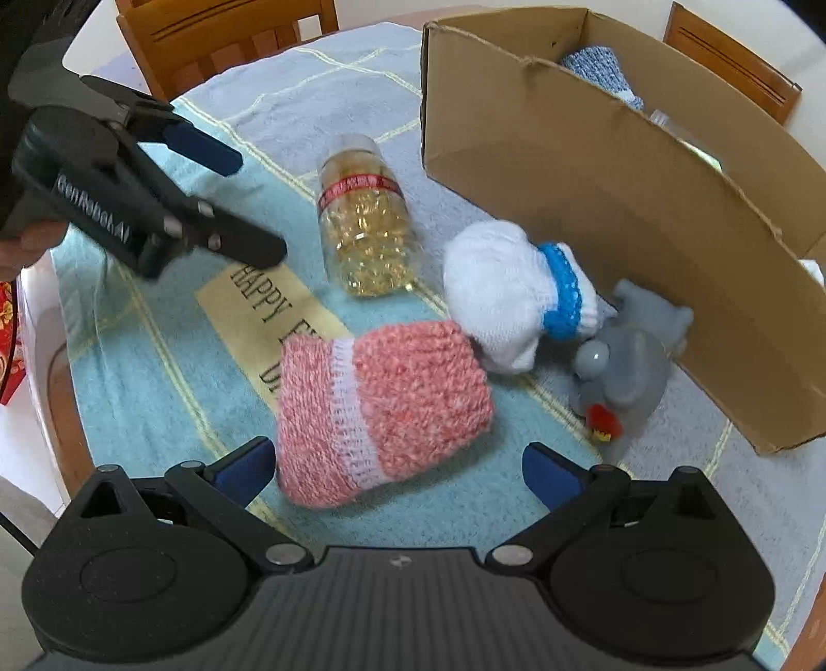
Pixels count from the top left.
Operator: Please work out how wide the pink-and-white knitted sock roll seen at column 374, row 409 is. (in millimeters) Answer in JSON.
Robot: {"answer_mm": 77}
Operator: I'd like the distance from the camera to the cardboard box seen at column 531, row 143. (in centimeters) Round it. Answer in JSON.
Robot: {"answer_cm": 15}
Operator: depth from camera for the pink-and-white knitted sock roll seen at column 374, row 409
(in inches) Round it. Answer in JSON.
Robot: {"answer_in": 5}
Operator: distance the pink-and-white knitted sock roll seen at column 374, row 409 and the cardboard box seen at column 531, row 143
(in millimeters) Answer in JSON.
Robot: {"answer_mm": 136}
